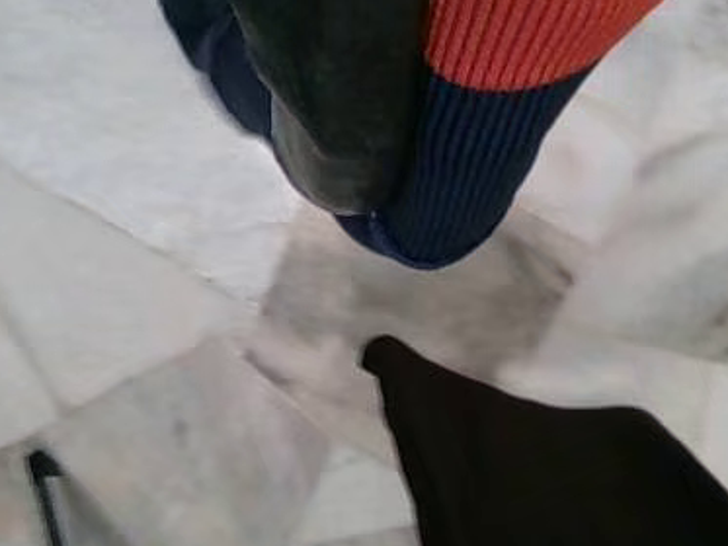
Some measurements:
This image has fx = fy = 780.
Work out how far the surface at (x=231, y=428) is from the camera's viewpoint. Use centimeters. The depth is 84.8 centimeters.
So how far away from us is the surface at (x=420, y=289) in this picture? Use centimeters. Looks like 79.3 centimeters.
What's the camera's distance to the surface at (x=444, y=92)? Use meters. That's 0.062 meters.
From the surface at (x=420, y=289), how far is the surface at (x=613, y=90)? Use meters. They're about 0.267 meters apart.
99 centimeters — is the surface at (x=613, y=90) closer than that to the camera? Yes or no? yes
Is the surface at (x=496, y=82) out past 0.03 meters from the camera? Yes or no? yes
